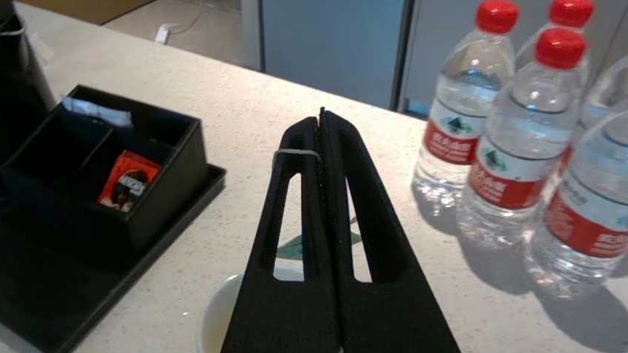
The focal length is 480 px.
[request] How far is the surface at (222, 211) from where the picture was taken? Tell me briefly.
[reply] 491 mm, roughly.
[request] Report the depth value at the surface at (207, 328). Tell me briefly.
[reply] 296 mm from the camera.
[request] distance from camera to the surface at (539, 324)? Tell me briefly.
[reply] Close to 404 mm.
